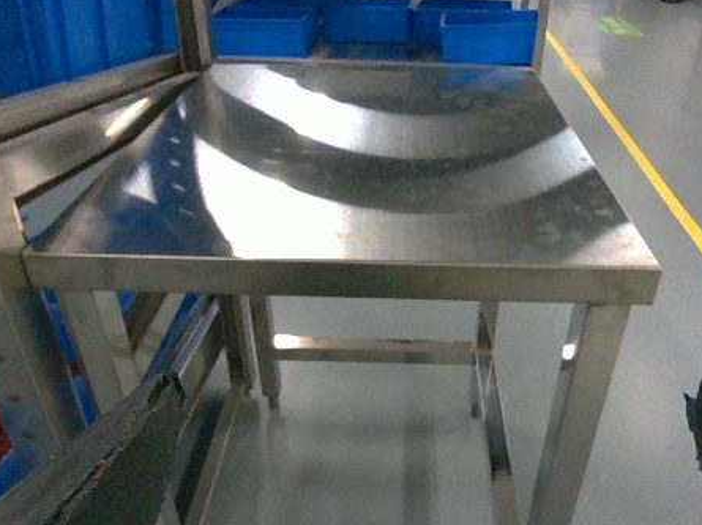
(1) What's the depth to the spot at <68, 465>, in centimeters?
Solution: Roughly 7.8cm
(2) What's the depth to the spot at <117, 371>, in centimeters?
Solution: Roughly 62.7cm
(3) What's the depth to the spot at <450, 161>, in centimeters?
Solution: Roughly 72.0cm
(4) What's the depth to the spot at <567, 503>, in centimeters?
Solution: Roughly 68.7cm
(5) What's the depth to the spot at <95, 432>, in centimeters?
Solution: Roughly 8.5cm
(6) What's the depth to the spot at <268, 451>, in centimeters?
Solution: Roughly 137.2cm
